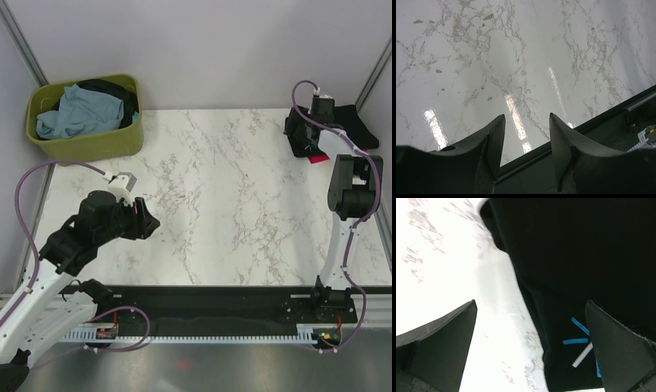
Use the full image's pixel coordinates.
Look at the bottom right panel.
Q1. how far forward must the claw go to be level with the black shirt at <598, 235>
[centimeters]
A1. 5.1 cm.

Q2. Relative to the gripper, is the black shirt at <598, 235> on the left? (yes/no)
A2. No.

